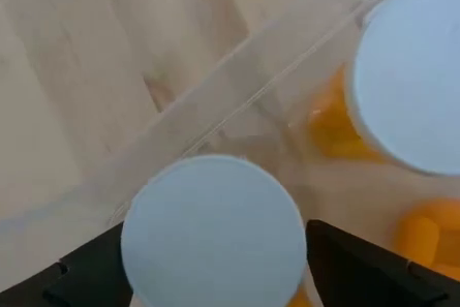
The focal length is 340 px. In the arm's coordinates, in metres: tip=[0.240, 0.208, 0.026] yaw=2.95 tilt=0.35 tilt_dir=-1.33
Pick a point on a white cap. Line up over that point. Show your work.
White cap: at (214, 235)
Spot straight below the gripper: (228, 231)
Offset right in the image ~ -0.002 m
Offset up in the image ~ 0.005 m
Image right, in the arm's axes = (cos(yaw), sin(yaw)) = (cos(2.95), sin(2.95)) = (-0.982, 0.190)
Image up, in the arm's axes = (-sin(yaw), cos(yaw)) = (-0.190, -0.982)
Move = offset right * image right + offset up * image up = -0.002 * (-0.982, 0.190) + 0.005 * (-0.190, -0.982) = (0.001, -0.005) m
New position = tip + move = (0.240, 0.208) + (0.001, -0.005) = (0.241, 0.203) m
Distance to move = sqrt(0.001**2 + (-0.005)**2) = 0.005 m
Lined up already (within 0.02 m)? 0.005 < 0.02, so yes
